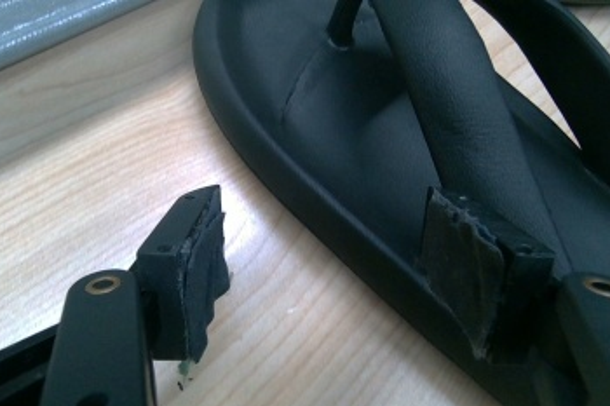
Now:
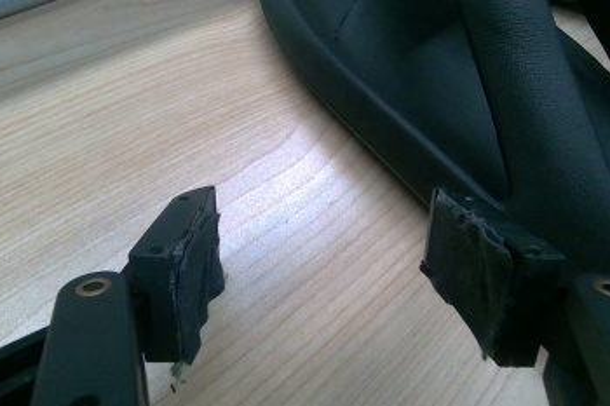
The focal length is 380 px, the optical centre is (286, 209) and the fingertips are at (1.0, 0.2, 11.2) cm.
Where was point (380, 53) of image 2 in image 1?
[331, 134]
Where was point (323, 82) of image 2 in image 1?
[270, 175]
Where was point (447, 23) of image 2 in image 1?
[397, 93]
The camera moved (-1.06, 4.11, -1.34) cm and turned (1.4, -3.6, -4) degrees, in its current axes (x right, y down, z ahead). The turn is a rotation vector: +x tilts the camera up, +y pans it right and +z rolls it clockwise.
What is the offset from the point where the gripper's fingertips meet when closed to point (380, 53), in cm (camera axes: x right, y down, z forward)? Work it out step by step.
In image 1: (331, 134)
Lens distortion: small
Without the rotation = (331, 134) rotated by (-1.4, 3.6, 4) degrees = (360, 147)
Shift in y = 147 - 53 = 94 px
Pixels from centre = 147 - 209 = -62 px
Depth = (focal length * move down - pixels from centre * move ahead) / shift = (380 * 4.11 - (-62) * (-1.34)) / 94 = (1561.8 - 83.08) / 94 = 1478.72 / 94 = 15.7 cm
Right of the camera = (x - centre x) * depth / focal length = (380 - 286) * 15.7 / 380 = 3.9 cm
Down from the camera = (y - centre y) * depth / focal length = (53 - 209) * 15.7 / 380 = -6.4 cm
Offset = (right, down, depth) - fingertips = (3.9, -6.4, 15.7) - (1.0, 0.2, 11.2) = (2.9, -6.6, 4.5) cm
Is that point where the fingertips would close? no
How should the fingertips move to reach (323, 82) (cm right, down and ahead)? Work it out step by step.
In image 1: (270, 175)
Lens distortion: small
Without the rotation = (270, 175) rotated by (-1.4, 3.6, 4) degrees = (296, 184)
Shift in y = 184 - 82 = 102 px
Pixels from centre = 184 - 209 = -25 px
Depth = (focal length * move down - pixels from centre * move ahead) / shift = (380 * 4.11 - (-25) * (-1.34)) / 102 = (1561.8 - 33.5) / 102 = 1528.3 / 102 = 15.0 cm
Right of the camera = (x - centre x) * depth / focal length = (323 - 286) * 15.0 / 380 = 1.5 cm
Down from the camera = (y - centre y) * depth / focal length = (82 - 209) * 15.0 / 380 = -5.0 cm
Offset = (right, down, depth) - fingertips = (1.5, -5.0, 15.0) - (1.0, 0.2, 11.2) = (0.5, -5.2, 3.8) cm
Is that point where the fingertips would close? no
